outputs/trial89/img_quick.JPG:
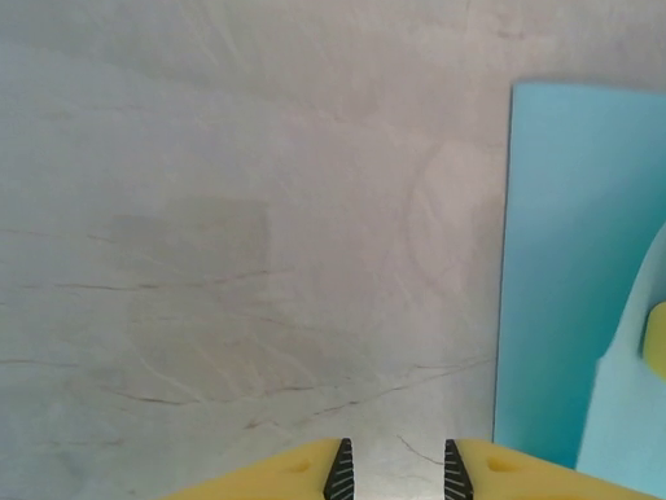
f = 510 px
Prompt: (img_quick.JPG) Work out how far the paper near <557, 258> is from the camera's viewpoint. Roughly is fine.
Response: The camera is 134 mm from the paper near <557, 258>.

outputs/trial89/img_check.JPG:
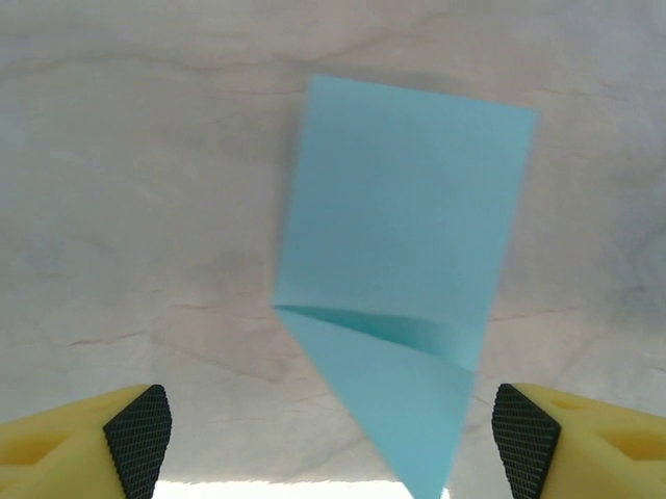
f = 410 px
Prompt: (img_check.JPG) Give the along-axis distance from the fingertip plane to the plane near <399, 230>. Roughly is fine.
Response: About 112 mm along the axis.

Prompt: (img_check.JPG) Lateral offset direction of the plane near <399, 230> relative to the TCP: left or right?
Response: Looks like right.

